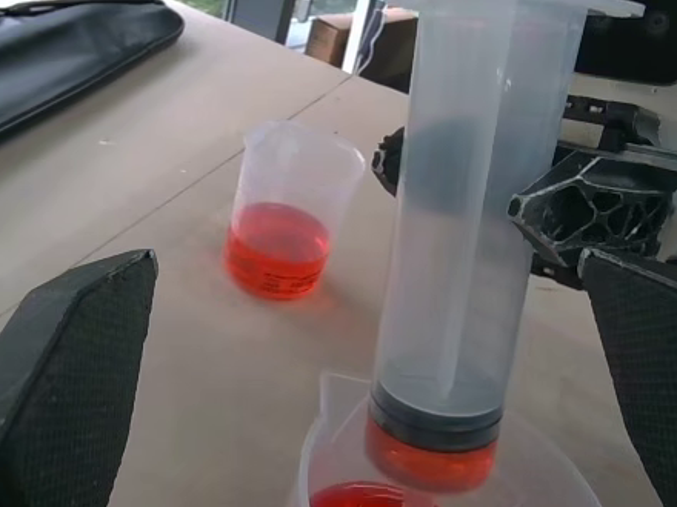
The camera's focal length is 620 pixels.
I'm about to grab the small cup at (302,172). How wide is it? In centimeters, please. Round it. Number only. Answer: 6
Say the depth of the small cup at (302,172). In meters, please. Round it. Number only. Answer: 0.37
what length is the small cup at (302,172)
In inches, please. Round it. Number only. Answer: 4
